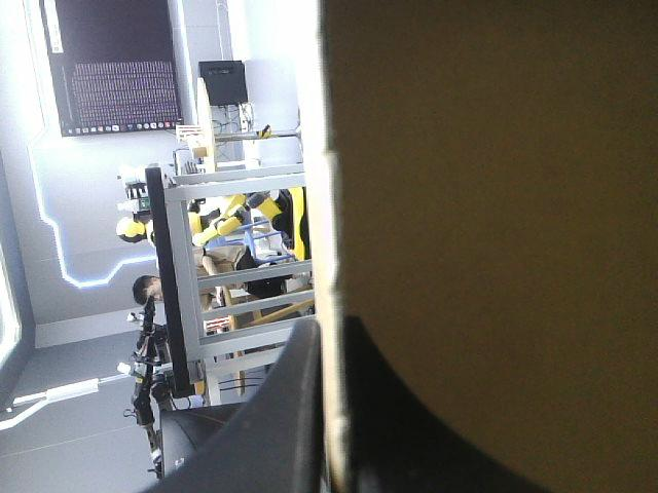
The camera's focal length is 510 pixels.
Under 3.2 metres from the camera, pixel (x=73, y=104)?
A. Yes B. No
B. No
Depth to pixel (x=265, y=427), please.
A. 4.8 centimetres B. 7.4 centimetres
B. 7.4 centimetres
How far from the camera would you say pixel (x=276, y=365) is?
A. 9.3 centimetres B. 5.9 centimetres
A. 9.3 centimetres
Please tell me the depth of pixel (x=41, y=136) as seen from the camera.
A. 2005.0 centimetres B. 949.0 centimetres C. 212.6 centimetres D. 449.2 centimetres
D. 449.2 centimetres
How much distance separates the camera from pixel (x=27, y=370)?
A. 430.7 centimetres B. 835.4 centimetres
A. 430.7 centimetres
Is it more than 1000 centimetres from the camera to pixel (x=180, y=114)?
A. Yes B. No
B. No
